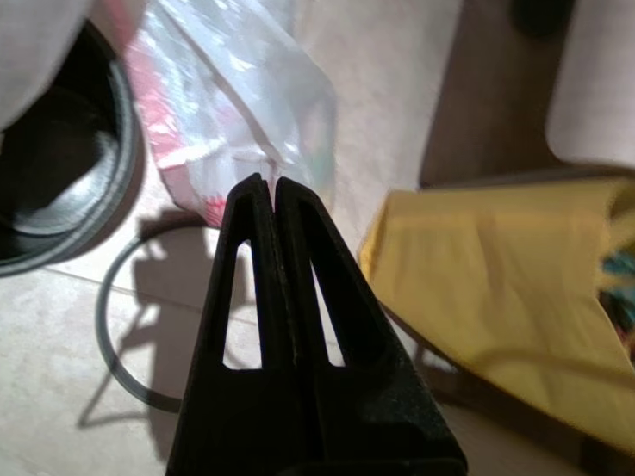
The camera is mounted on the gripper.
(1) From the full bag at x=230, y=95, how far is pixel x=33, y=252?
Solution: I get 0.22 metres.
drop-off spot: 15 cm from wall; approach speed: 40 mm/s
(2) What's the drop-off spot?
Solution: The drop-off spot is 15 cm from the wall.
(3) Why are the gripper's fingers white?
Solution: They aren't white; the gripper's fingers are black.
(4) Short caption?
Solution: Gripper above a cluttered tiled floor
(5) Depth check: which is nearer the camera, the bin at x=23, y=199 or the full bag at x=230, y=95?
Solution: That would be the full bag.
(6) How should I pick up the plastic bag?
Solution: Pinch a gathered fold of it and lift slowly so it doesn't tear or slip.
(7) What's the camera depth reading for pixel x=602, y=356?
Solution: Looks like 0.47 metres.
